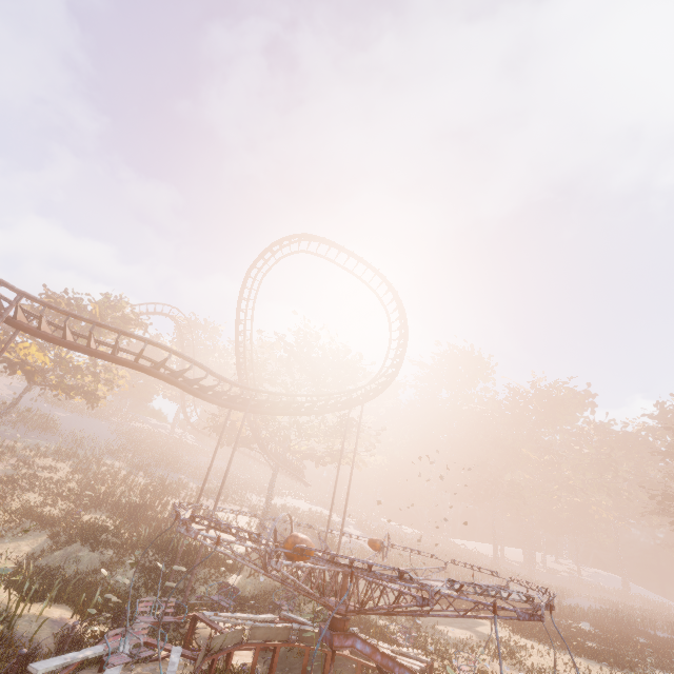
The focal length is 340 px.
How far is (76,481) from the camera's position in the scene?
2653 cm

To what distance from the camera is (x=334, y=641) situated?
8.36 m

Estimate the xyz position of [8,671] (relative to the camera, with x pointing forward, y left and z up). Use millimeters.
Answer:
(6809, 6628, -6755)

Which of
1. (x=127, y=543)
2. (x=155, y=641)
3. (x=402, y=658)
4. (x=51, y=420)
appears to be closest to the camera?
(x=155, y=641)

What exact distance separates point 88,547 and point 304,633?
13.1 meters

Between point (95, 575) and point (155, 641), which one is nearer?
point (155, 641)

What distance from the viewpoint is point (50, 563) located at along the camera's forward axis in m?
15.8

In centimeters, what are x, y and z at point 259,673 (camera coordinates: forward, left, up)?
(1140, 262, -1138)

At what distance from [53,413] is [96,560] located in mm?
40770

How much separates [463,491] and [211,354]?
57407 millimetres

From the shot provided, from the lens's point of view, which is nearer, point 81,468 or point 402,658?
point 402,658

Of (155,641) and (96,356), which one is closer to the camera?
(155,641)

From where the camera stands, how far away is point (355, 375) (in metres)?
34.8

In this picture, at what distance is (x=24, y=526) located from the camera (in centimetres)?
1770

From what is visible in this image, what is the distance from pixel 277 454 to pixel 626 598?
6862 cm

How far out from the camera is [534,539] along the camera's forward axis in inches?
2381

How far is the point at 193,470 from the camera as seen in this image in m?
45.6

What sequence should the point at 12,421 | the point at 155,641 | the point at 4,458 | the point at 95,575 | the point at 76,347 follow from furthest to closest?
the point at 12,421 → the point at 4,458 → the point at 95,575 → the point at 76,347 → the point at 155,641

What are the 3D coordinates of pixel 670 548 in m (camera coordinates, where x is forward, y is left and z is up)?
(56.81, -56.19, -35.60)

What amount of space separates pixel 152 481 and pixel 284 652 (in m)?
27.9

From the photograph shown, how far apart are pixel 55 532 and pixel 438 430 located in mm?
62215

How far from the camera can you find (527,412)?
219 feet

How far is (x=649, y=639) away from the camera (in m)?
26.4
